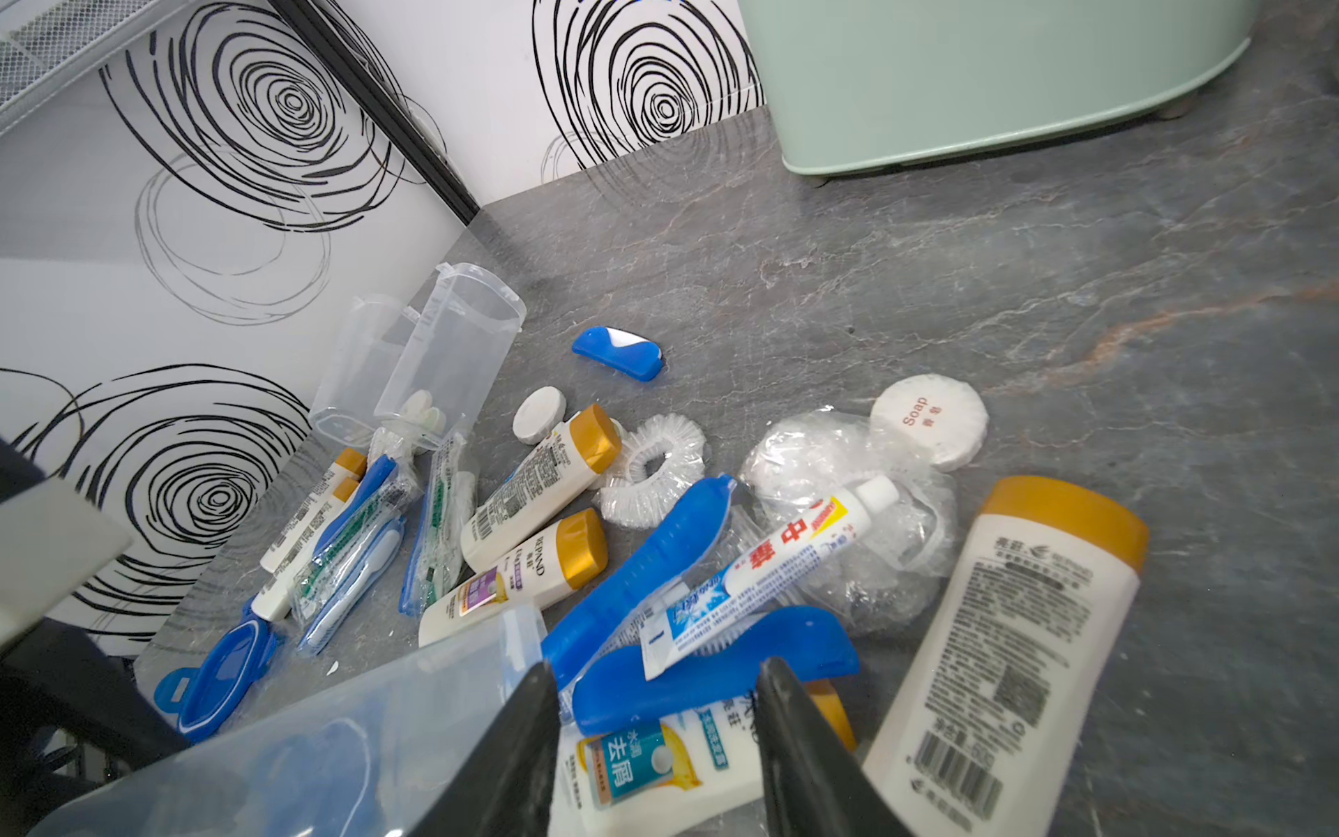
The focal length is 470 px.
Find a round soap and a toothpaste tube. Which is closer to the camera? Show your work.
Round soap: pixel (927, 420), depth ~ 20.2 cm
Toothpaste tube: pixel (761, 572), depth ~ 13.9 cm
Depths: 13.9 < 20.2
Answer: toothpaste tube
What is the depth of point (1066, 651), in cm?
13.5
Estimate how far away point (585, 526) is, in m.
0.26
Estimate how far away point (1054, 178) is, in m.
0.25
